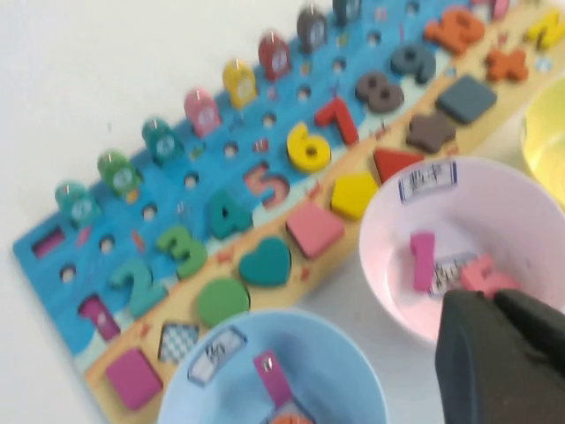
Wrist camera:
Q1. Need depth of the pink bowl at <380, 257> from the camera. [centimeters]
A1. 35.0 cm

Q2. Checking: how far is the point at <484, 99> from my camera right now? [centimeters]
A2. 41.3 cm

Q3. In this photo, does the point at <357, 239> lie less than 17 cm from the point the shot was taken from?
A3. no

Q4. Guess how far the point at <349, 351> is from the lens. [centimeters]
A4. 29.7 cm

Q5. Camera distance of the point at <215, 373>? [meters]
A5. 0.322 m

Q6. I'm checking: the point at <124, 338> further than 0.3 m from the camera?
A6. yes

